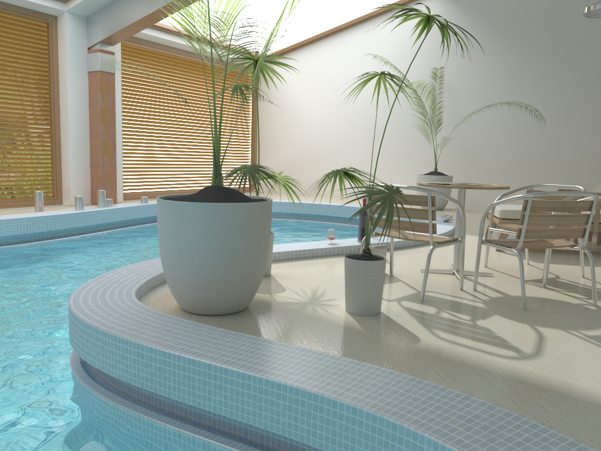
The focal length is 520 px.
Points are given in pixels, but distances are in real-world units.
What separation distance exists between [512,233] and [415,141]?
6969mm

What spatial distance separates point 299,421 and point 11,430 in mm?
1229

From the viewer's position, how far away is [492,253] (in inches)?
205

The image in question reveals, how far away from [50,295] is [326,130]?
28.3ft

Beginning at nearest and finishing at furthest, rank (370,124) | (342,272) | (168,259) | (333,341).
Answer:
(333,341) < (168,259) < (342,272) < (370,124)

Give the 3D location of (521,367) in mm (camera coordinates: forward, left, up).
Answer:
(2302, -977, -627)

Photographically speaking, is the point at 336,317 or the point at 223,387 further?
the point at 336,317

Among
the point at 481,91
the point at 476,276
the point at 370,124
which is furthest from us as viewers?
the point at 370,124

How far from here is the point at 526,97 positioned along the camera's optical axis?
9657 mm

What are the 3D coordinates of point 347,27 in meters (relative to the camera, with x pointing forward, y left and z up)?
(11.34, -1.02, 4.31)

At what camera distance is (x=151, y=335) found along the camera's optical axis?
234 centimetres

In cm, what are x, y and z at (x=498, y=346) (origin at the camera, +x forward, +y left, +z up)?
(256, -97, -59)

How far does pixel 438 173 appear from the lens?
9628mm

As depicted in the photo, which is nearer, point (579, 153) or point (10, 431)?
point (10, 431)

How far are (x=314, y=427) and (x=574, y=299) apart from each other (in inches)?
96.5

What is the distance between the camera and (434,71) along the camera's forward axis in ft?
34.5

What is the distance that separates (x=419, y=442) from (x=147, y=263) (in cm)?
274

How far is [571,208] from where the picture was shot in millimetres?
3301

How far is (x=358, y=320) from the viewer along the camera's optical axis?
2897mm

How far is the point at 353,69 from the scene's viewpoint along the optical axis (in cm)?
1145

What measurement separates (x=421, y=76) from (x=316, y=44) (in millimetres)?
2643

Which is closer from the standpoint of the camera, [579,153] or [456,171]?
[579,153]

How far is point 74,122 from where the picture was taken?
333 inches
